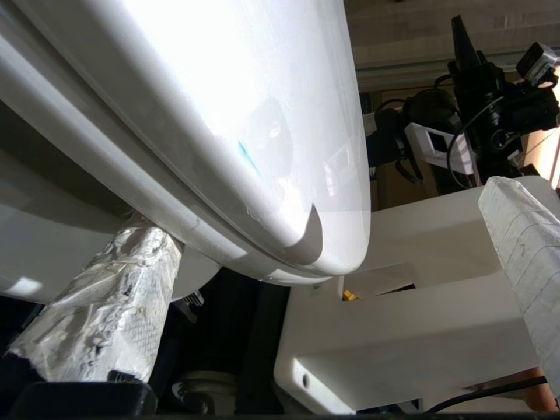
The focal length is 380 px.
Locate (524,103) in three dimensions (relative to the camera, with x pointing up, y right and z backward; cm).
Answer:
(15.5, 35.6, -53.5)

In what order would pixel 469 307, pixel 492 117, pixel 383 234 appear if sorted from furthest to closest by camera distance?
pixel 492 117 → pixel 383 234 → pixel 469 307

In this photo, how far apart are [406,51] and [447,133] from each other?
0.836 m

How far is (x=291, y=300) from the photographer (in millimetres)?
360

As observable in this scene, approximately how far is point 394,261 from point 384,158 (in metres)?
0.266

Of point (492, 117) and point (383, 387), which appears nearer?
point (383, 387)

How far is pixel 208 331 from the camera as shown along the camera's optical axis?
42.6 cm

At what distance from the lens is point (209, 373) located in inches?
15.68

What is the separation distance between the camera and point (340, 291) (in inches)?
13.68

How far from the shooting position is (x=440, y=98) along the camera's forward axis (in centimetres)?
58.0

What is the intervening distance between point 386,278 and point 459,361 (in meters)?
0.108

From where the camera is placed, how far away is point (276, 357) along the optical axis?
323 millimetres

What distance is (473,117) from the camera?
0.550 metres

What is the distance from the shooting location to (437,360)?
30.0cm

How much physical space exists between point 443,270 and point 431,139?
283 millimetres

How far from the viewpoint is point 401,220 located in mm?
385

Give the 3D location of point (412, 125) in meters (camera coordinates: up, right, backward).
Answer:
(0.130, 0.203, -0.576)

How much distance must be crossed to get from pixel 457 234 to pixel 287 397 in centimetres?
21.1

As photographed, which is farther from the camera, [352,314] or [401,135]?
[401,135]

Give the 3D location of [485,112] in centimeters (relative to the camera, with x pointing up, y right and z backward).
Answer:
(14.5, 30.5, -55.0)

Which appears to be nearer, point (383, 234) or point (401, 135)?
point (383, 234)

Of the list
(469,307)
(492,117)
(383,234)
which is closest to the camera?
(469,307)

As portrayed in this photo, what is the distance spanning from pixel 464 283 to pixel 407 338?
0.065 m
